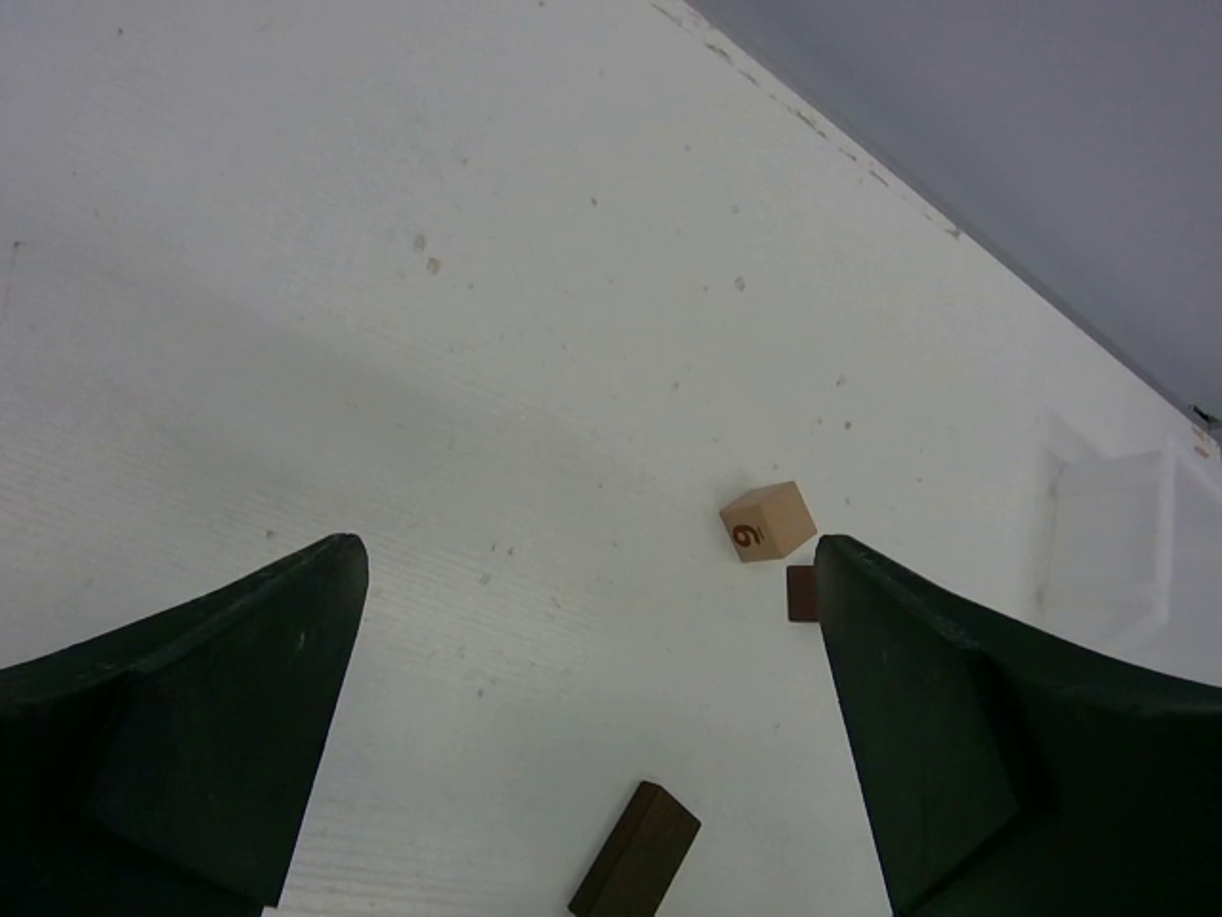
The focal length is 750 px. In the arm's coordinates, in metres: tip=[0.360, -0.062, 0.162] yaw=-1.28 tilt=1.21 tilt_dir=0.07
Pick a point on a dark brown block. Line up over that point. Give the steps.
Dark brown block: at (631, 877)
Spot straight below the gripper: (372, 640)
Error right in the picture ≈ 0.112 m
Error up in the picture ≈ -0.091 m
Picture right, in the arm's axes = (cos(yaw), sin(yaw)) = (cos(-1.28), sin(-1.28)) = (0.287, -0.958)
Picture up, in the arm's axes = (-sin(yaw), cos(yaw)) = (0.958, 0.287)
Move = error right × picture right + error up × picture up = 0.112 × (0.287, -0.958) + (-0.091) × (0.958, 0.287) = (-0.055, -0.133) m
Target = tip + move = (0.360, -0.062) + (-0.055, -0.133) = (0.305, -0.195) m
Distance to move = √((-0.055)² + (-0.133)²) = 0.144 m
Already lined up (within 0.02 m)? 0.144 ≥ 0.02, so no
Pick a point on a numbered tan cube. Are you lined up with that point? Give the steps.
Numbered tan cube: at (770, 524)
Spot straight below the gripper: (372, 640)
Error right in the picture ≈ 0.177 m
Error up in the picture ≈ 0.062 m
Picture right, in the arm's axes = (cos(yaw), sin(yaw)) = (cos(-1.28), sin(-1.28)) = (0.287, -0.958)
Picture up, in the arm's axes = (-sin(yaw), cos(yaw)) = (0.958, 0.287)
Move = error right × picture right + error up × picture up = 0.177 × (0.287, -0.958) + 0.062 × (0.958, 0.287) = (0.110, -0.152) m
Target = tip + move = (0.360, -0.062) + (0.110, -0.152) = (0.470, -0.214) m
Distance to move = √(0.110² + (-0.152)²) = 0.188 m
Lined up (within 0.02 m)? 0.188 ≥ 0.02, so no
